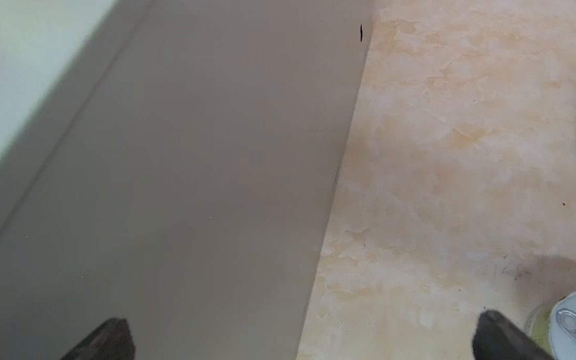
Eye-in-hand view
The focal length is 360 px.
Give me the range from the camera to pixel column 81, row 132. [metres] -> about 0.099 meters
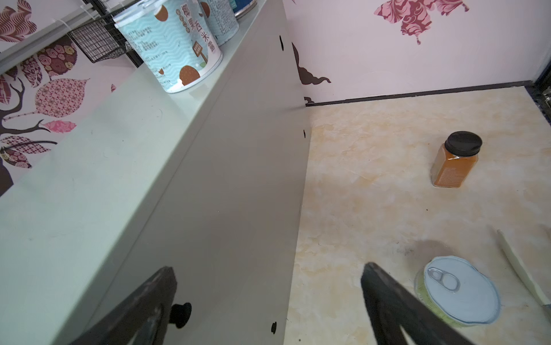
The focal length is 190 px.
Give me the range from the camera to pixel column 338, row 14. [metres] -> about 0.498 meters
